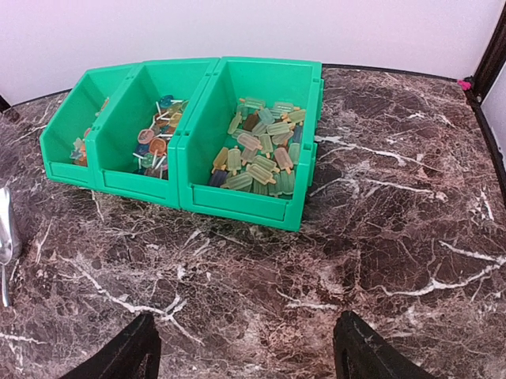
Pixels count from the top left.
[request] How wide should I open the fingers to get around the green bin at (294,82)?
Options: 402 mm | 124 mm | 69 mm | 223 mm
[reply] 124 mm
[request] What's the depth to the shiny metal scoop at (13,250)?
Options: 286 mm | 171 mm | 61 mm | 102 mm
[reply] 286 mm
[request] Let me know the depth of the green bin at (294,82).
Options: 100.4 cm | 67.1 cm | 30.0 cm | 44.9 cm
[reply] 30.0 cm
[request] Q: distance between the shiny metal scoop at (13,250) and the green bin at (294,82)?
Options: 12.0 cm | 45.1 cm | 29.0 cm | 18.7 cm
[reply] 45.1 cm
